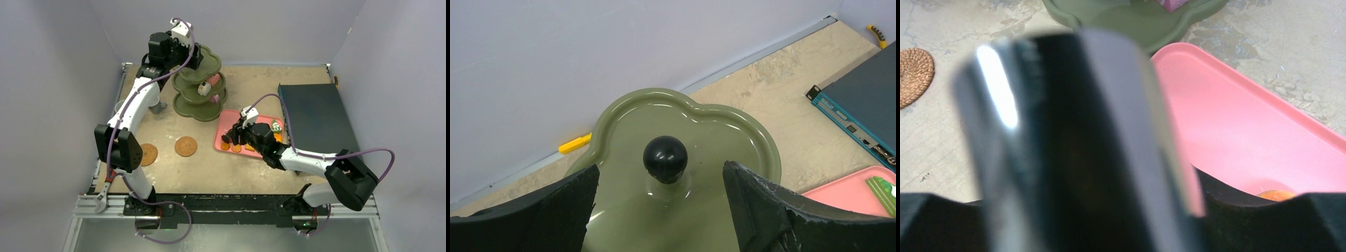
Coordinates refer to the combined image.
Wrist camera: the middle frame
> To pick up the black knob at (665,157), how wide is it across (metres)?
0.030 metres.
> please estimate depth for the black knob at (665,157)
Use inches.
5.7 inches.
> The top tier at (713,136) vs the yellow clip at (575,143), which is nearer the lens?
The top tier.
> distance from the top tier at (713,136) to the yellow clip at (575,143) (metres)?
0.377 metres.
